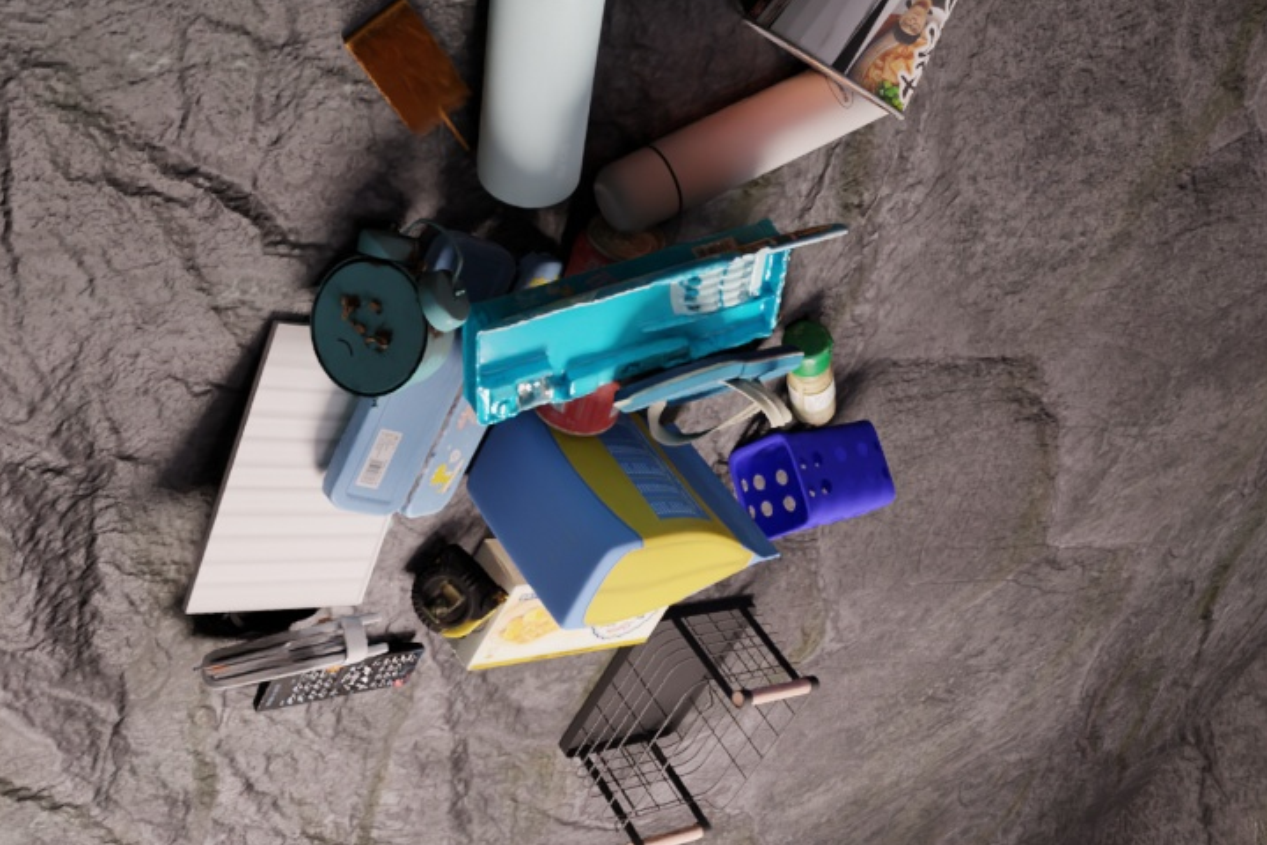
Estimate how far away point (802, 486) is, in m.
1.40
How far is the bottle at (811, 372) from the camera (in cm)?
137.7
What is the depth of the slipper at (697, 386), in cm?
120.6
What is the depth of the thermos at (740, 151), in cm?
110.9
